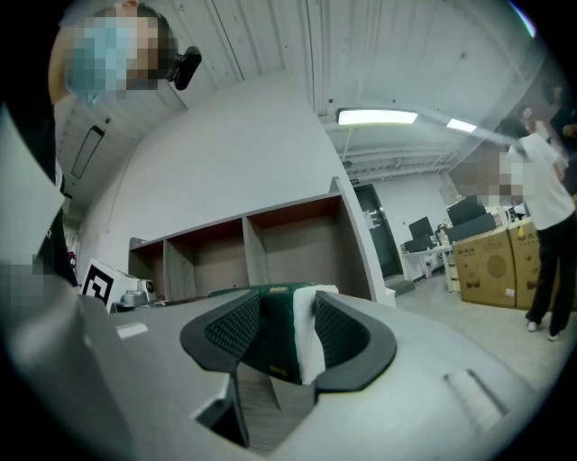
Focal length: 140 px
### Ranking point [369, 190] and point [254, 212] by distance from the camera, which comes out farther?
point [369, 190]

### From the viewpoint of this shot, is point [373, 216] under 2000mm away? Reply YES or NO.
NO

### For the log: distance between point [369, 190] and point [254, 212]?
around 3718mm

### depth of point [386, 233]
around 2859mm

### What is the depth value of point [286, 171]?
around 517mm

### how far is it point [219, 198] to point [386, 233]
around 3514mm

